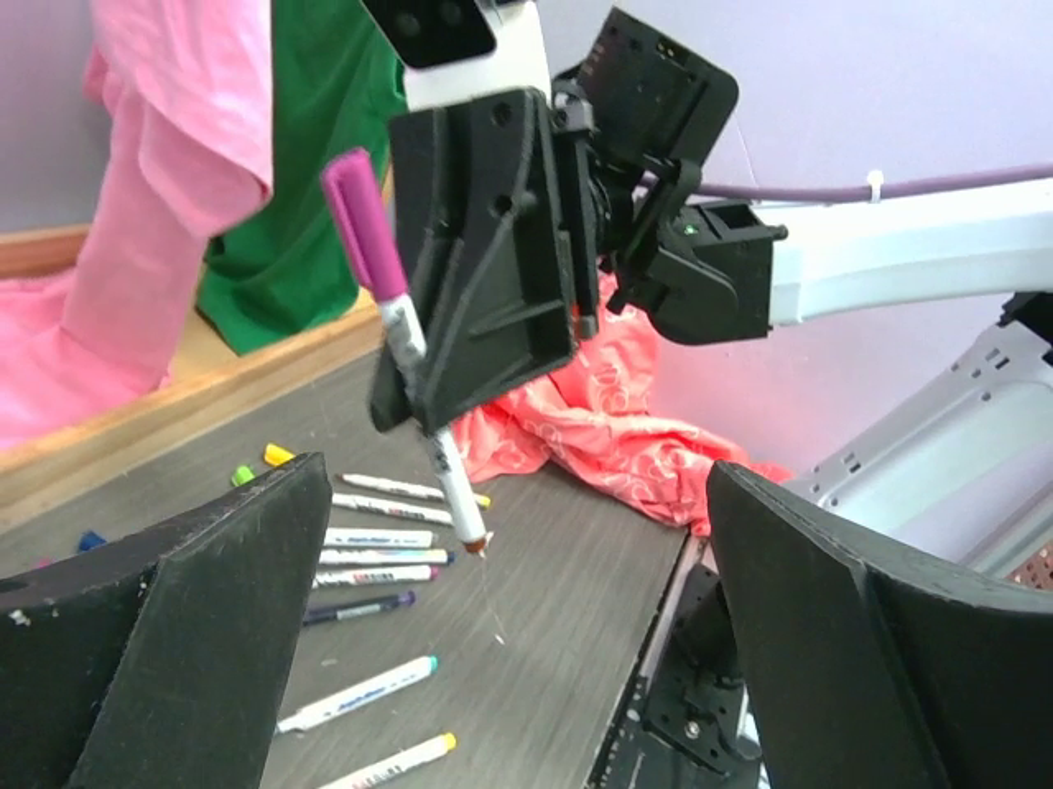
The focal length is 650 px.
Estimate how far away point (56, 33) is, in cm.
58.3
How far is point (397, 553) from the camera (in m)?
0.489
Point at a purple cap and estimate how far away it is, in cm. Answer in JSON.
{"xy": [349, 181], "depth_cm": 17.1}
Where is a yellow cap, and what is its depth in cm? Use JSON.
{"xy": [272, 451], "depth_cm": 51.9}
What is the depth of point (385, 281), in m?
0.184
